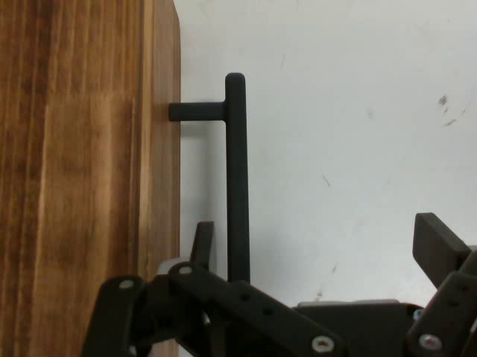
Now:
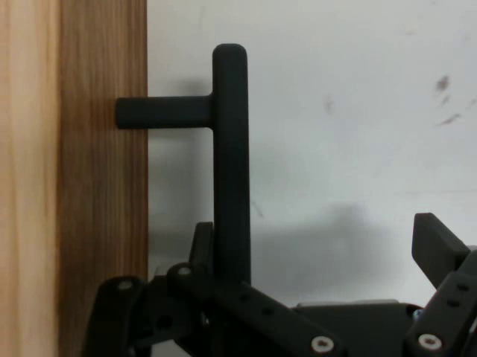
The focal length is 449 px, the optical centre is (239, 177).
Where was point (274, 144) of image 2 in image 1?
[335, 139]
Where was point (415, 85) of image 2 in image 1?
[426, 101]
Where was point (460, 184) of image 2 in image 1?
[459, 163]
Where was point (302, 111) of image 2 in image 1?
[353, 118]
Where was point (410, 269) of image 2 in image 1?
hidden
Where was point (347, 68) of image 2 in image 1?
[381, 90]
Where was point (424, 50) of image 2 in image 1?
[430, 80]
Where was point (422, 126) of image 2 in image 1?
[432, 127]
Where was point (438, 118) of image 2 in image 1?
[442, 122]
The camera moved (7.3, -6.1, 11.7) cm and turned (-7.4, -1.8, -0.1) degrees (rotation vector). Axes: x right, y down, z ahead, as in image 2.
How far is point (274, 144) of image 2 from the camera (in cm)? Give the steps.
Same point in image 1: (335, 139)
Lens distortion: small
Without the rotation = (335, 139) rotated by (7.4, 1.8, 0.1) degrees = (352, 79)
Shift in x = 352 - 274 = 78 px
Pixels from centre = 352 - 239 = 113 px
Depth = (focal length × move right - pixels from centre × move ahead) / shift = (449 × 7.3 - 113 × 11.7) / 78 = (3277.7 - 1322.1) / 78 = 1955.6 / 78 = 25.1 cm
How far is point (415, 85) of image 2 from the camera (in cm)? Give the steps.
Same point in image 1: (426, 101)
Lens distortion: small
Without the rotation = (426, 101) rotated by (7.4, 1.8, 0.1) degrees = (449, 38)
Shift in y = 38 - 85 = -47 px
Pixels from centre = 38 - 177 = -139 px
Depth = (focal length × move down - pixels from centre × move ahead) / shift = (449 × (-6.1) - (-139) × 11.7) / (-47) = (-2738.9 - (-1626.3)) / (-47) = -1112.6 / (-47) = 23.7 cm
